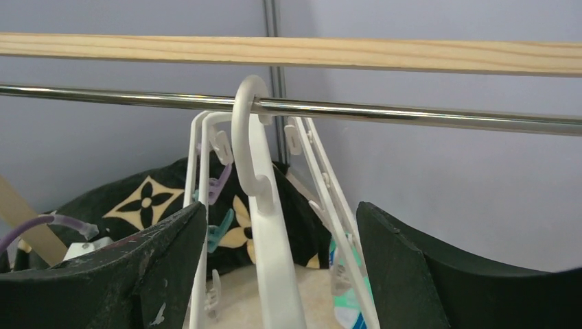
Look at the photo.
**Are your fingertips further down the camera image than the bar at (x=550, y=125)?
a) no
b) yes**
b

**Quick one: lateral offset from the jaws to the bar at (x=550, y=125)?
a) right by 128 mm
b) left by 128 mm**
a

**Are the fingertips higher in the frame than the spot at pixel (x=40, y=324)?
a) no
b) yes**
b

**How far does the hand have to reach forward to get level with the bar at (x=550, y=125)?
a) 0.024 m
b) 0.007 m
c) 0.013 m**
a

